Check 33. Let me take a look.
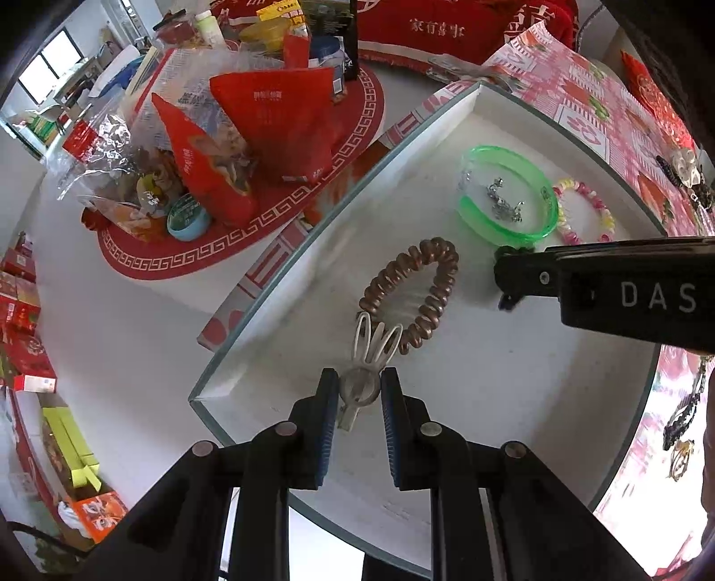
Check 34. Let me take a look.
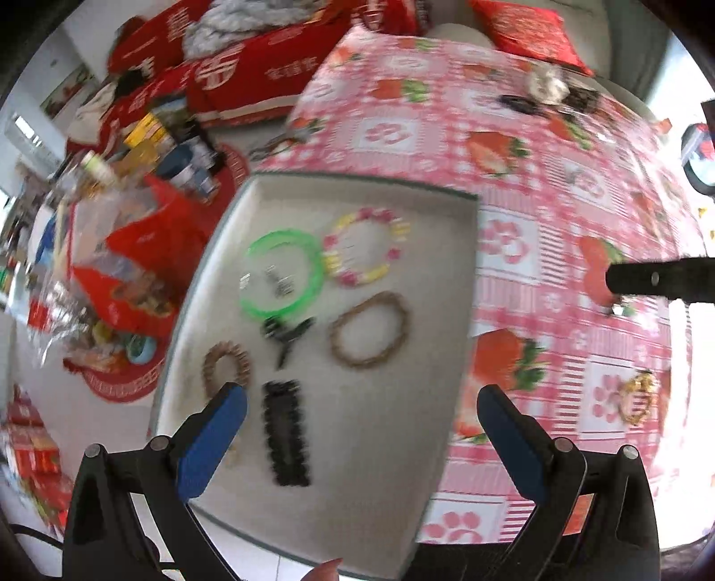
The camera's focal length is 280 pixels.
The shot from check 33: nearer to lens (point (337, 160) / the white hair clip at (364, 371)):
white hair clip at (364, 371)
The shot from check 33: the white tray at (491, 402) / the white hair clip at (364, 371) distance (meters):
0.070
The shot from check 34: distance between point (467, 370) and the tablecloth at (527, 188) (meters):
0.209
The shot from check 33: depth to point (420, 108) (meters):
0.180
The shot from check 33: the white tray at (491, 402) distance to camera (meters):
0.127
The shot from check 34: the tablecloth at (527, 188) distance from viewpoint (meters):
0.230
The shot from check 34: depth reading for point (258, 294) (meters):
0.217
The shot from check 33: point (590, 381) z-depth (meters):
0.124
